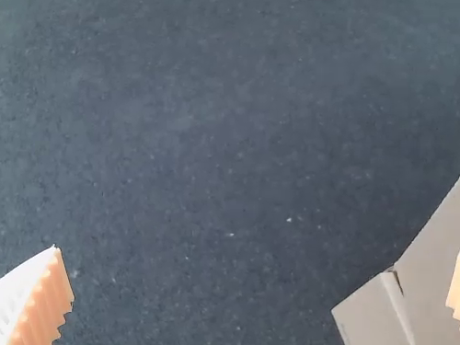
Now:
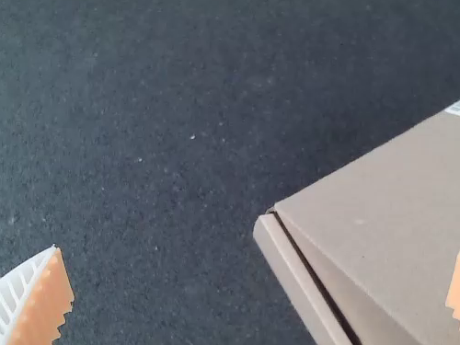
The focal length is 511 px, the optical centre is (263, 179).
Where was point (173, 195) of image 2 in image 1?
[263, 276]
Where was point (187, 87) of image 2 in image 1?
[286, 168]
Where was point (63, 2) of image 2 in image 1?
[158, 54]
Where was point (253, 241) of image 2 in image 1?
[338, 332]
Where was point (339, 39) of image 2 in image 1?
[434, 141]
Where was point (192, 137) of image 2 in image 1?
[288, 220]
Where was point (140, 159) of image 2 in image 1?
[231, 234]
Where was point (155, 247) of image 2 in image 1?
[237, 327]
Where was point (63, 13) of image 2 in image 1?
[156, 65]
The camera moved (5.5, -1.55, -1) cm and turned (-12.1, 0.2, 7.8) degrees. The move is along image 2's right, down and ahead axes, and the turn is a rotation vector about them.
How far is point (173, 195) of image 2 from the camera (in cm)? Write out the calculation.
Same point in image 1: (263, 276)
Lens distortion: small
Corrected for the turn = (263, 276) rotated by (12.1, -0.2, -7.8) degrees = (267, 167)
Shift in x = 267 - 173 = 94 px
Pixels from centre = 267 - 263 = 4 px
Depth = (focal length * move right - pixels from centre * move ahead) / shift = (511 * 5.5 - 4 * (-1)) / 94 = (2810.5 - (-4)) / 94 = 2814.5 / 94 = 29.9 cm
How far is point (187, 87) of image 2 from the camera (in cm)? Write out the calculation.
Same point in image 1: (286, 168)
Lens distortion: small
Corrected for the turn = (286, 168) rotated by (12.1, -0.2, -7.8) degrees = (276, 55)
Shift in x = 276 - 187 = 89 px
Pixels from centre = 276 - 263 = 13 px
Depth = (focal length * move right - pixels from centre * move ahead) / shift = (511 * 5.5 - 13 * (-1)) / 89 = (2810.5 - (-13)) / 89 = 2823.5 / 89 = 31.7 cm
